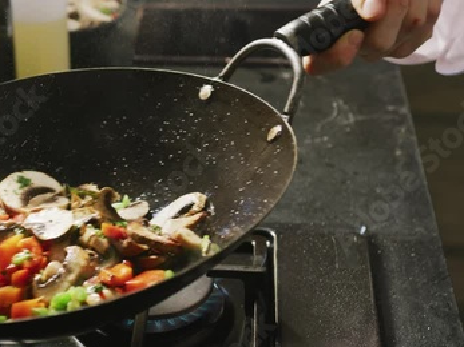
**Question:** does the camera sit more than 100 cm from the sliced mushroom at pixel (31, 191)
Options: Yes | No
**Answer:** No

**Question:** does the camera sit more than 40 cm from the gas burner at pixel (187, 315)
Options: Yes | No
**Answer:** Yes

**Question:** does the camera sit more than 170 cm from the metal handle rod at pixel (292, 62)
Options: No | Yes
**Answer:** No

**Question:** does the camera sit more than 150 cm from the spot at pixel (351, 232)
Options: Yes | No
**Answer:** No

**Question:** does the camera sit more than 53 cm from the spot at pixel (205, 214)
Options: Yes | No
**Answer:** Yes

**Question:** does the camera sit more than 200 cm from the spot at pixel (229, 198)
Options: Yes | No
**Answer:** No

